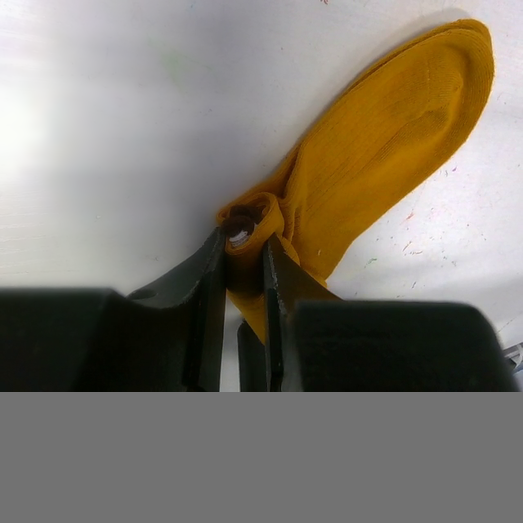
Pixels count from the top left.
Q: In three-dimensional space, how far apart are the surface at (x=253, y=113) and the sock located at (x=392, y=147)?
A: roughly 0.079 meters
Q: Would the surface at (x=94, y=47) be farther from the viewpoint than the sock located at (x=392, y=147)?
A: No.
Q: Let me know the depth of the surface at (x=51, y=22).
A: 0.095 meters, roughly.
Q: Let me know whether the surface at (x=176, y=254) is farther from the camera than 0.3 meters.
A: No.
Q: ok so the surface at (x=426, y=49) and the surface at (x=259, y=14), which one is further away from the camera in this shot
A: The surface at (x=426, y=49) is deeper.
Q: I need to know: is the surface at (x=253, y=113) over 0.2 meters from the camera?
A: No.
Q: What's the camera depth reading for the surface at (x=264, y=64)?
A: The surface at (x=264, y=64) sits about 0.126 meters away.
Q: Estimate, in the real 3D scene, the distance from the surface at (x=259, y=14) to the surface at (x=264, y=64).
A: About 0.017 meters apart.
